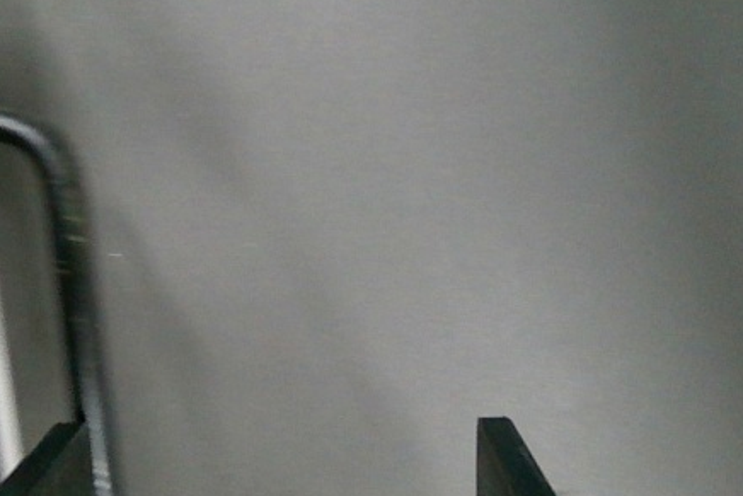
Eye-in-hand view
To line the hand up with the black bar handle seen at (74, 292), how far left or right, and how far up or down?
Answer:
Left 1.9 inches and up 1.8 inches.
